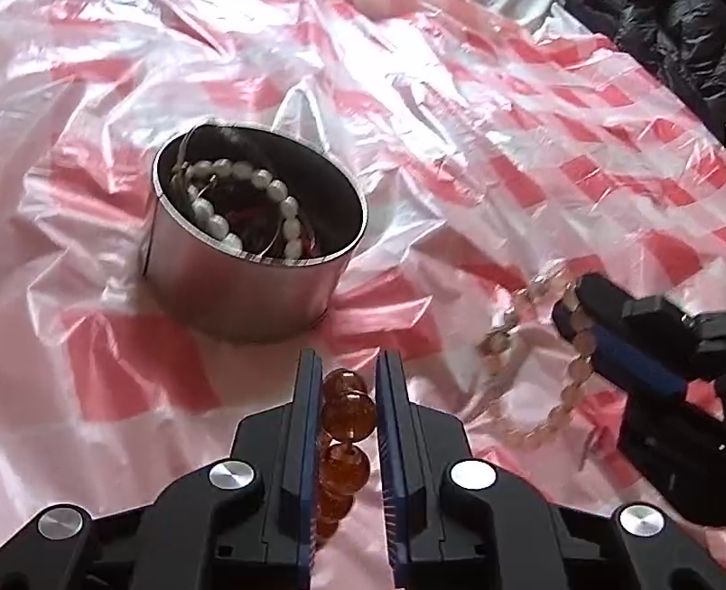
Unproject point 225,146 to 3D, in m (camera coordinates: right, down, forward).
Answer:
(-0.068, -0.072, 0.262)

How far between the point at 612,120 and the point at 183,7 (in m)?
0.591

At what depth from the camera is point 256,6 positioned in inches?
19.86

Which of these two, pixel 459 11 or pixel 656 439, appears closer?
pixel 656 439

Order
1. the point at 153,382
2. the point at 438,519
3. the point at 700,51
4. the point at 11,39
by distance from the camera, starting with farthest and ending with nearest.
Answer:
the point at 700,51, the point at 11,39, the point at 153,382, the point at 438,519

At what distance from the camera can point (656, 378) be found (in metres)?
0.176

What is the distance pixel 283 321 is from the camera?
23.8 centimetres

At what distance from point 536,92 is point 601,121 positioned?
0.370 ft

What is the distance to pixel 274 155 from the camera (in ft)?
0.901

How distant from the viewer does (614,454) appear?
24.6 cm

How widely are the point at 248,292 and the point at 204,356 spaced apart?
1.31 inches

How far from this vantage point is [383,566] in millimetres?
180

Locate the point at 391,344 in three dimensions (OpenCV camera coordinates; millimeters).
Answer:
(13, 23, 254)

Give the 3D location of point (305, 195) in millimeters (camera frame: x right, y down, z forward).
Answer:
(-29, -50, 278)

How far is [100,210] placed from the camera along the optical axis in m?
0.242

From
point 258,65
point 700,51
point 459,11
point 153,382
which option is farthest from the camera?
point 700,51

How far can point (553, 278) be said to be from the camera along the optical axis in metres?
0.372

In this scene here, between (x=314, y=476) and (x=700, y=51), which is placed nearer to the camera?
(x=314, y=476)

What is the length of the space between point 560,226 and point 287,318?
10.15 inches

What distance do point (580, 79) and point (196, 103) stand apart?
694 mm

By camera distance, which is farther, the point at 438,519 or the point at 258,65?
the point at 258,65

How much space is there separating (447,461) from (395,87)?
0.444m

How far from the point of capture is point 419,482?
0.083m
